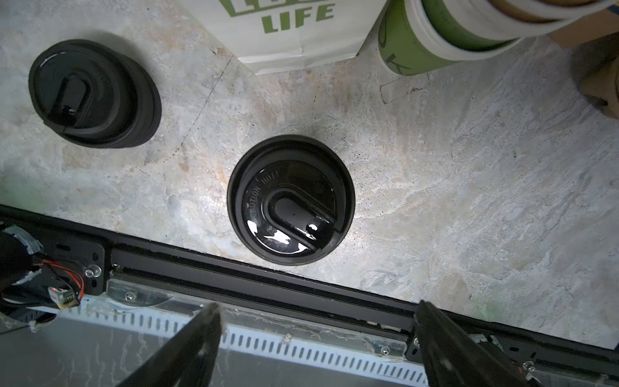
the black lid span across	8.9 centimetres.
camera range to the black lid	13.8 centimetres.
